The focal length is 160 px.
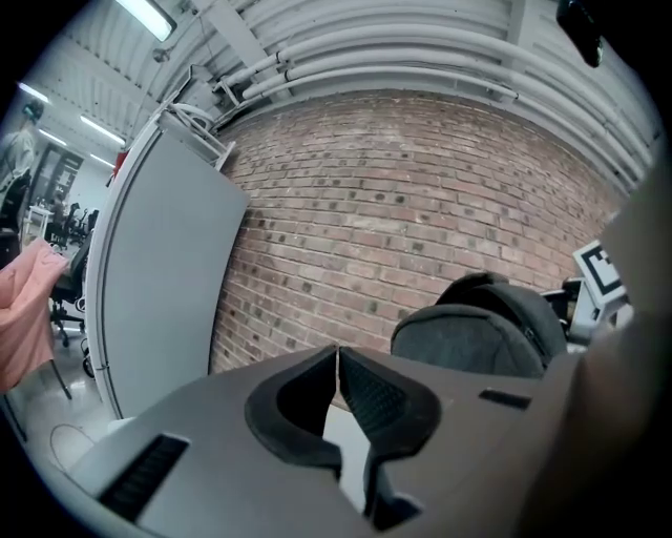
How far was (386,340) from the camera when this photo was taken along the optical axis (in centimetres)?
49.2

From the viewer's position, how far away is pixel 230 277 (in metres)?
0.756

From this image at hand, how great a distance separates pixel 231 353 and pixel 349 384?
2.893ft

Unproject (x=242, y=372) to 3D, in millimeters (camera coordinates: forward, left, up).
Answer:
(62, 45, -50)

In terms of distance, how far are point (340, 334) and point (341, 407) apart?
29.1 centimetres

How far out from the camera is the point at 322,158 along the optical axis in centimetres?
70.9

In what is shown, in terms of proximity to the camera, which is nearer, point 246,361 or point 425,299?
point 425,299

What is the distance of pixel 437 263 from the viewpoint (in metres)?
0.484

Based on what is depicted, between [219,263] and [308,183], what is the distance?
1.849ft

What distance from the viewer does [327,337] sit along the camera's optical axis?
554mm

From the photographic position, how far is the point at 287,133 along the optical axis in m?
0.852

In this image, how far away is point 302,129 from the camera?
0.814 meters

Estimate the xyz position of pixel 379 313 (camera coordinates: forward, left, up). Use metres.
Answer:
(0.515, -0.152, -0.153)

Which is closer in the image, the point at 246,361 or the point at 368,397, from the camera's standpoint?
the point at 368,397

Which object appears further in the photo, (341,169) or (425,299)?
(341,169)

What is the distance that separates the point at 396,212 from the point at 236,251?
79.7 centimetres

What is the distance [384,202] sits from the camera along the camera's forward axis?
57.5 cm
